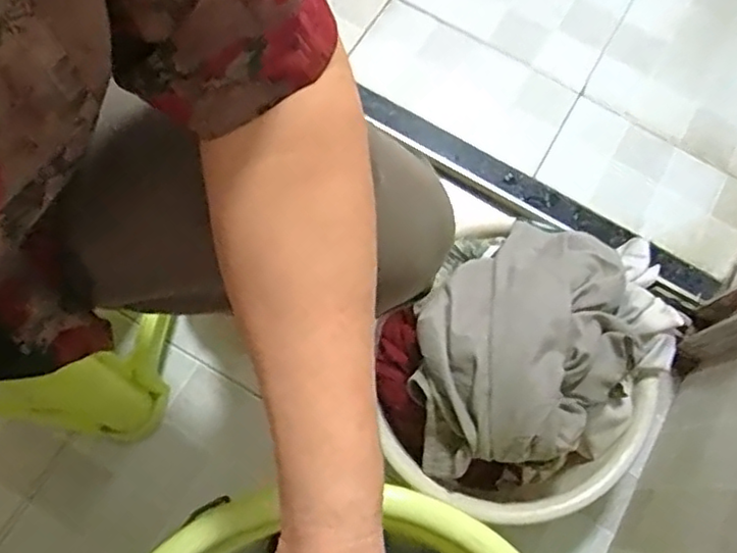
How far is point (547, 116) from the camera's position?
896mm

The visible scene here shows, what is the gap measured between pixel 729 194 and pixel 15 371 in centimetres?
82.8

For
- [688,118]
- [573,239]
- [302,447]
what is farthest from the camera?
[688,118]

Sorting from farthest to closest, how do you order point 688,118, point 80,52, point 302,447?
point 688,118 → point 302,447 → point 80,52

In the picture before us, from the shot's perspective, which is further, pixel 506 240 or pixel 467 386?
pixel 506 240

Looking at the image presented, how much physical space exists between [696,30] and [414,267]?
76.3 centimetres

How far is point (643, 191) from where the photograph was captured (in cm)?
86.0

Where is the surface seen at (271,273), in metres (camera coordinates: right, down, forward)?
(-0.042, -0.001, 0.285)

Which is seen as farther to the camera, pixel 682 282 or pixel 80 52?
pixel 682 282

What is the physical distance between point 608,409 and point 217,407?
0.434m

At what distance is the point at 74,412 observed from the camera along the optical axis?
708mm

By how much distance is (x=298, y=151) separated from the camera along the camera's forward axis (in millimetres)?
286

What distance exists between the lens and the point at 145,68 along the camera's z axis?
27.4 centimetres

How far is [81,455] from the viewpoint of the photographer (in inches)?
29.60

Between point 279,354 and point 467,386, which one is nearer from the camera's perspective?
point 279,354

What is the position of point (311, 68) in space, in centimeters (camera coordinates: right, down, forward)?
(-2.5, -9.0, 28.2)

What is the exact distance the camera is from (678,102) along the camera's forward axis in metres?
0.872

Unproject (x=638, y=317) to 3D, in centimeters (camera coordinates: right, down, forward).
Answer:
(27.8, 4.3, 65.8)

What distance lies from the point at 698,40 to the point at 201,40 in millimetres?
860

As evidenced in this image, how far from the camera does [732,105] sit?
0.838m

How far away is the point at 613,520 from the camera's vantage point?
0.751m

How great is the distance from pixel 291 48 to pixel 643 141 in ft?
2.328

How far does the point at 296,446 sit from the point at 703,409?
0.575m
